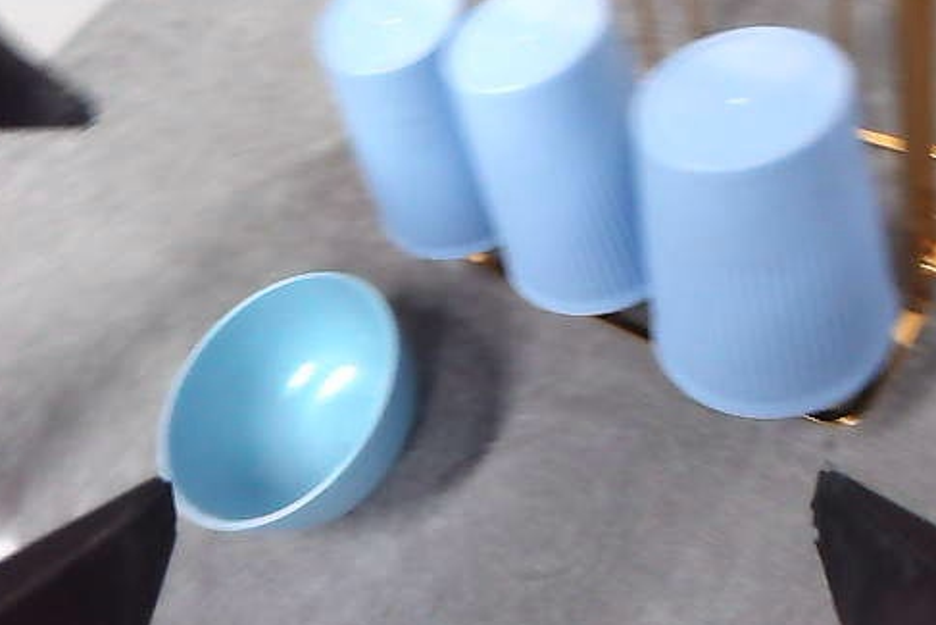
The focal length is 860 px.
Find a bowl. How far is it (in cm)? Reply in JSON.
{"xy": [289, 414], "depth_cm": 42.1}
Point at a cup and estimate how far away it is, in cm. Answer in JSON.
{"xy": [767, 245], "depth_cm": 23.9}
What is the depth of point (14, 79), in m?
0.36
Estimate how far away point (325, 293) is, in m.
0.40
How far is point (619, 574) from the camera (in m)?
0.33
